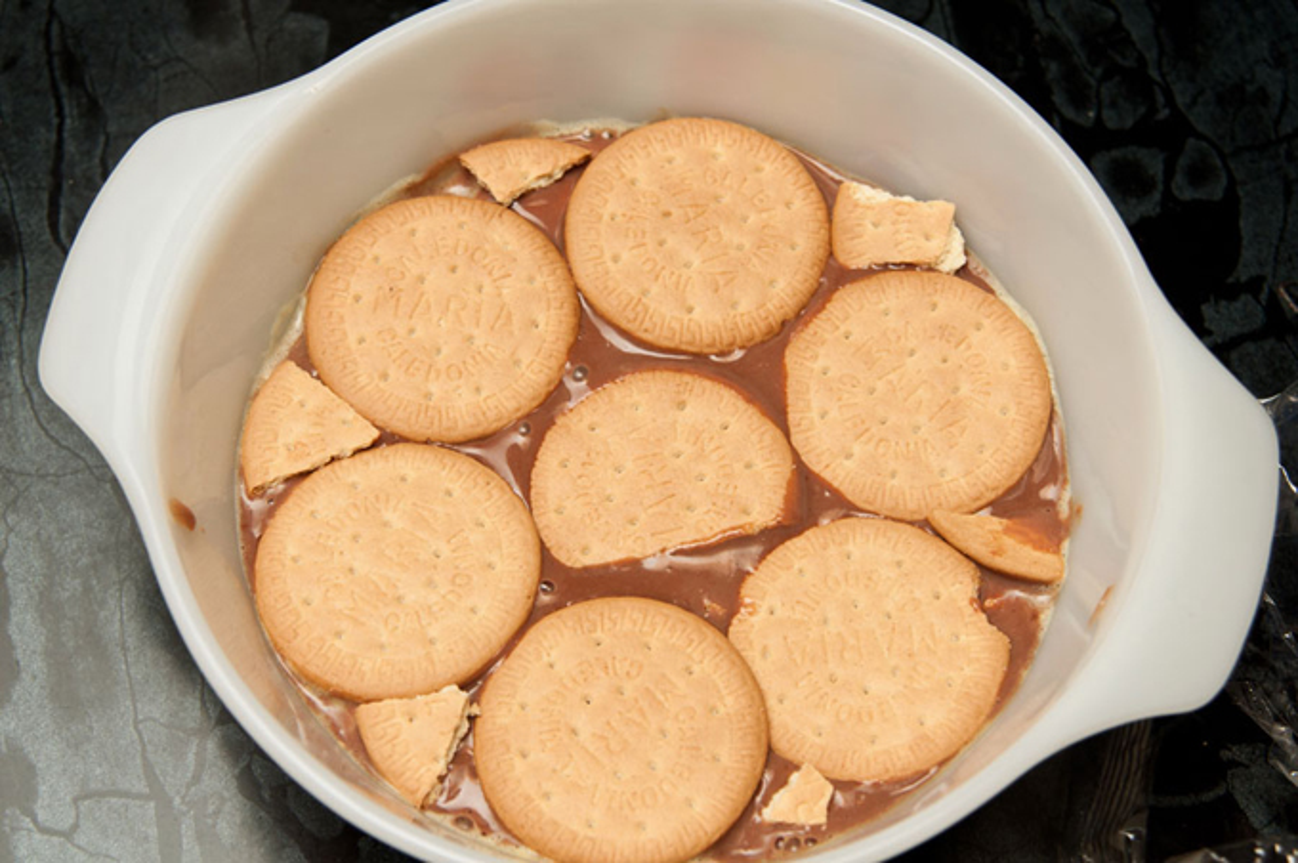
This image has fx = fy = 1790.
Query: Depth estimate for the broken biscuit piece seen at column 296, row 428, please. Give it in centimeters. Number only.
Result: 42.0
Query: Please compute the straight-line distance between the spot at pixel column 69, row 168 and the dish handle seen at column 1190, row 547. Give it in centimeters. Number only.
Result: 29.9
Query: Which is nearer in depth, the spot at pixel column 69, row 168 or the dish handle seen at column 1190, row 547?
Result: dish handle seen at column 1190, row 547
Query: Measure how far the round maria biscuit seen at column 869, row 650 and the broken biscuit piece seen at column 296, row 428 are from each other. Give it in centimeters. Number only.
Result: 14.2
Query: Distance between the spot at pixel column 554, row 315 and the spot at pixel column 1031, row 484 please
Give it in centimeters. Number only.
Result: 12.1
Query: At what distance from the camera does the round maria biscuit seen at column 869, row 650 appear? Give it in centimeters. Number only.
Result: 40.7
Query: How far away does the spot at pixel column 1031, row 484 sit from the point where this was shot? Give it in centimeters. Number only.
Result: 42.8
